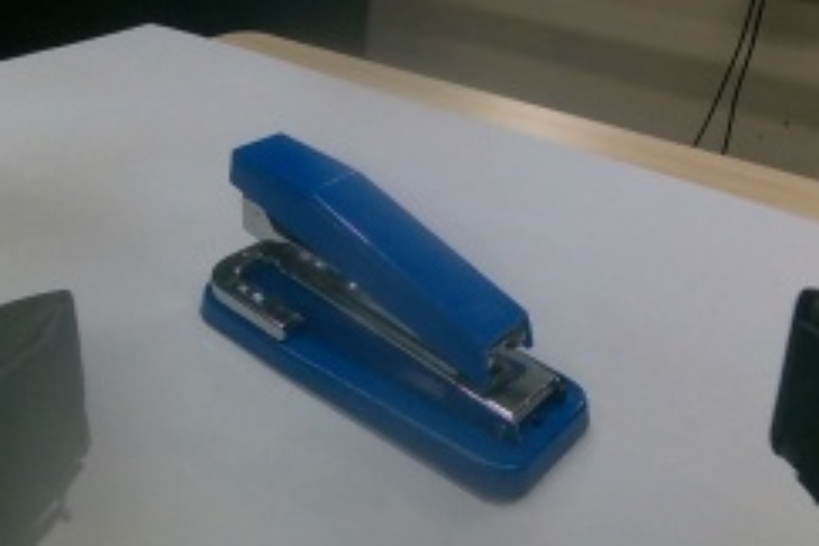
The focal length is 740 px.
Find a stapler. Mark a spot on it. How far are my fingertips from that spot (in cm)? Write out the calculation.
Where the fingertips would meet: pixel (420, 311), depth ≈ 11.2 cm
Stapler: pixel (345, 298), depth ≈ 23.1 cm
Forward = object depth - fingertip depth = 23.1 - 11.2 = 11.9 cm
Right of the fingertips ≈ -1.4 cm
Down from the fingertips ≈ 0.3 cm
Distance = √(forward² + right² + down²) = √(11.9² + (-1.4)² + 0.3²) = 12.0 cm
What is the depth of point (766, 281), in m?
0.286
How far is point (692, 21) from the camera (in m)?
1.304
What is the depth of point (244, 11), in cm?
109.6
